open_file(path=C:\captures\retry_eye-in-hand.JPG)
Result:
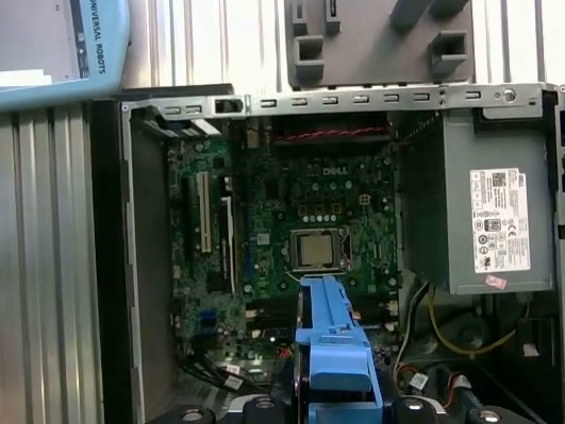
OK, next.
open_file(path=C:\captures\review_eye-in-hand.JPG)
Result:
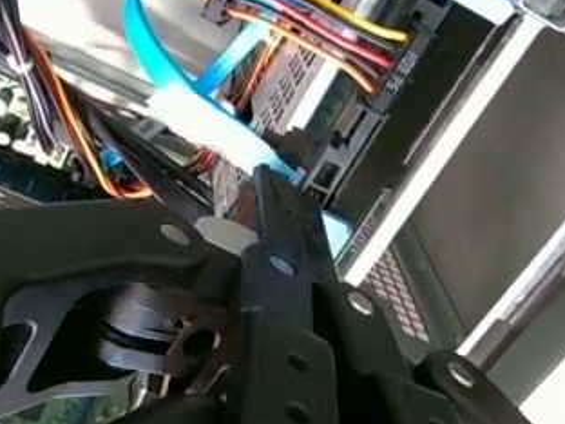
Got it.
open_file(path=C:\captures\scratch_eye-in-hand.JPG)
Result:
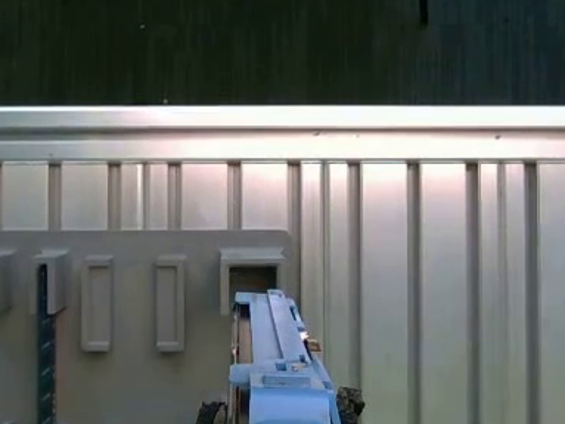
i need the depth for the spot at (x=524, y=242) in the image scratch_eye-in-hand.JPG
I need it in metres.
0.403m
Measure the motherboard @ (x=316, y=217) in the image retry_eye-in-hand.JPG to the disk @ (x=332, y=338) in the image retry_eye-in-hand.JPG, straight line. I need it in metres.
0.310m
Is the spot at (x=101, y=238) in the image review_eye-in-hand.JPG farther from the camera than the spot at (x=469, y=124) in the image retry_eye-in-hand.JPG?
no
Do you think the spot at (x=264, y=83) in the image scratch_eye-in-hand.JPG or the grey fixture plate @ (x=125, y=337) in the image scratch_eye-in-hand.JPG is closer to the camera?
the grey fixture plate @ (x=125, y=337) in the image scratch_eye-in-hand.JPG
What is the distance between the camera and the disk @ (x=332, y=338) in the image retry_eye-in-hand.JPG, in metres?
0.145m
